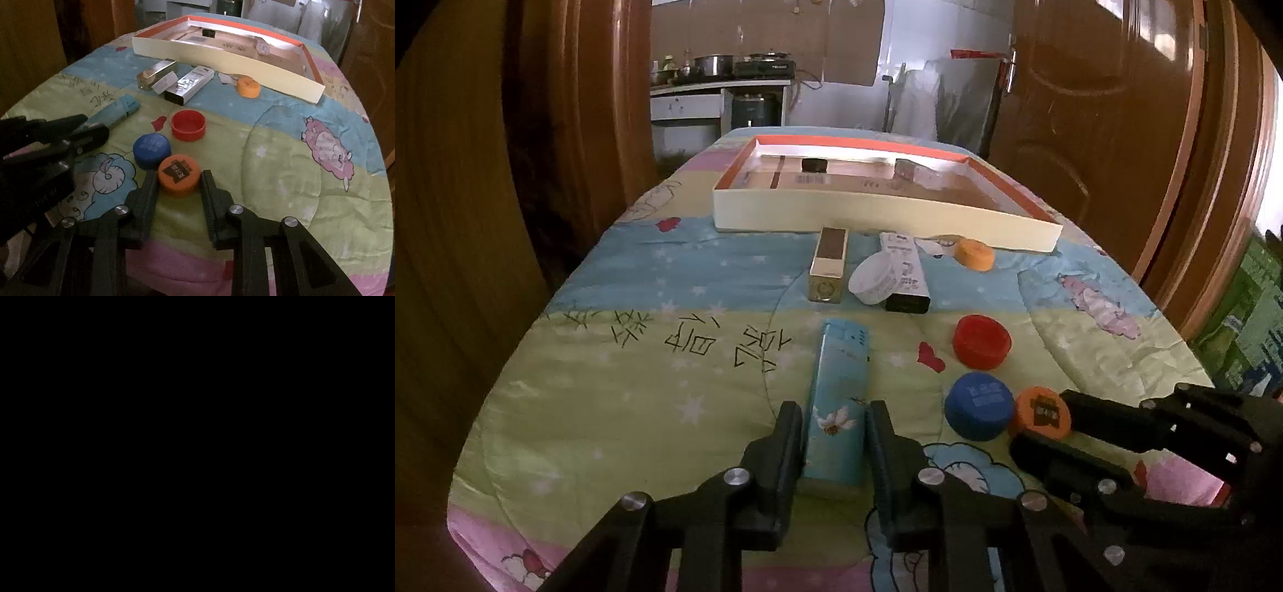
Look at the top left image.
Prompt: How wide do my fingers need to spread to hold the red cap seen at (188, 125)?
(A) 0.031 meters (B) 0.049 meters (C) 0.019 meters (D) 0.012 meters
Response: (A)

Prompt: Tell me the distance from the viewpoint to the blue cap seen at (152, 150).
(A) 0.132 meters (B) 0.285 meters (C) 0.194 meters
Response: (A)

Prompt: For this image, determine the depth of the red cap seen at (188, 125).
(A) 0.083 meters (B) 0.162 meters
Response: (B)

